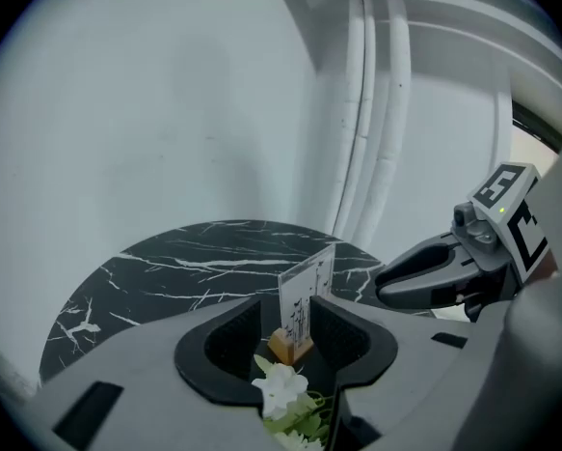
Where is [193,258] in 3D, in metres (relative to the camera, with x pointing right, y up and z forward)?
(-0.211, -0.079, 0.315)

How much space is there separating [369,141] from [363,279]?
52.4 centimetres

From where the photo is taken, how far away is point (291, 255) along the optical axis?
14.74 inches

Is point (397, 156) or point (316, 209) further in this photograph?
point (316, 209)

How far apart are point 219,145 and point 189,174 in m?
0.143

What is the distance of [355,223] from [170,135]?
76.7 cm

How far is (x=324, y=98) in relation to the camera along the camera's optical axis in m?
0.614

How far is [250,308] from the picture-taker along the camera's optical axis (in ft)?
0.264

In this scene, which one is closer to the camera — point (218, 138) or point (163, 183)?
point (163, 183)

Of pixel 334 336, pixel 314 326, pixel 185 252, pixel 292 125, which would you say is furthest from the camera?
pixel 292 125

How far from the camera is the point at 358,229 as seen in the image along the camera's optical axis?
61.1 cm

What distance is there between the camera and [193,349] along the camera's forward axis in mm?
39

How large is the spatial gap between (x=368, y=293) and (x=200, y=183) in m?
0.569

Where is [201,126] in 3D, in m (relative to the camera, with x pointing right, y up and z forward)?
(-0.249, 0.315, 0.376)

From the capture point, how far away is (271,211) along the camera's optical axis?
752 millimetres

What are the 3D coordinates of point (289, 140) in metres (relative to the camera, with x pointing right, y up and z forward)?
(0.045, 0.434, 0.682)

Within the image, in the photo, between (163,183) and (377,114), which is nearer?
(163,183)

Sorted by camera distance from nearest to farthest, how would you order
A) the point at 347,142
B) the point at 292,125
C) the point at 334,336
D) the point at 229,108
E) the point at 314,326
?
the point at 334,336 < the point at 314,326 < the point at 229,108 < the point at 347,142 < the point at 292,125

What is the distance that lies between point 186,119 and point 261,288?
50.8 centimetres

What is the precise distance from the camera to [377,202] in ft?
1.714

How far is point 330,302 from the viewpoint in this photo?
0.259 ft

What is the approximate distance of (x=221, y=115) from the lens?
0.404 m

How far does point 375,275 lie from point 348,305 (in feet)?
1.097
